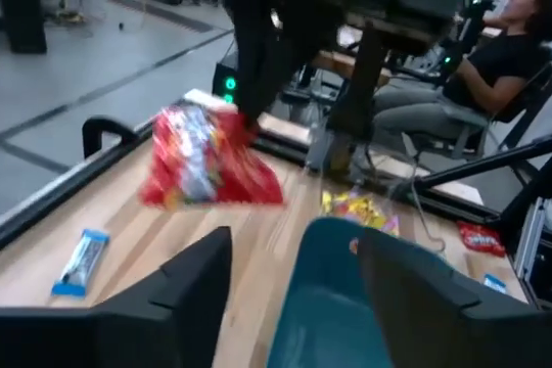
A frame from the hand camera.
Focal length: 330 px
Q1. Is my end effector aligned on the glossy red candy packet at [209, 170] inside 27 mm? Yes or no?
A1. no

